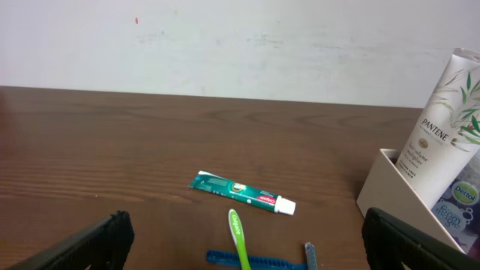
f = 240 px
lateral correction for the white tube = Right 18.7 cm
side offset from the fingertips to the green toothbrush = Left 0.8 cm
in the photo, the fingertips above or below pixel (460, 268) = Above
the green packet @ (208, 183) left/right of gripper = Left
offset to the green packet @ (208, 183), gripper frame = Left 4.4 cm, then down 13.3 cm, then forward 20.1 cm
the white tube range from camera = 22.3 cm
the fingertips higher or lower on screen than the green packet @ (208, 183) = Lower
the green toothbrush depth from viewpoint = 28.0 cm
